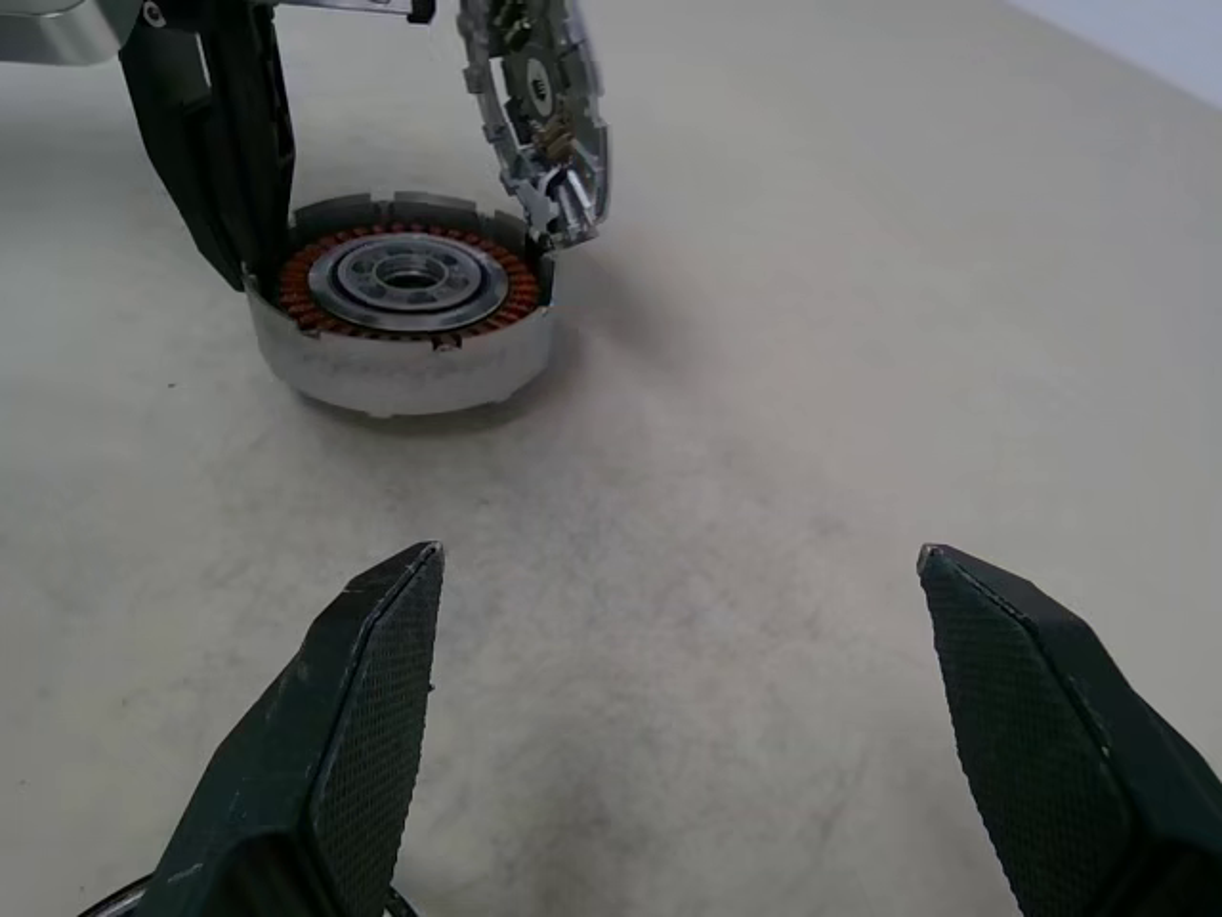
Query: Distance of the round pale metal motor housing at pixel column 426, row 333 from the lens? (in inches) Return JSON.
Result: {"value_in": 7.5}
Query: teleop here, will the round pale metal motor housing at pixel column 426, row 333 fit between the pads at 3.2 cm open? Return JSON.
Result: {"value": false}
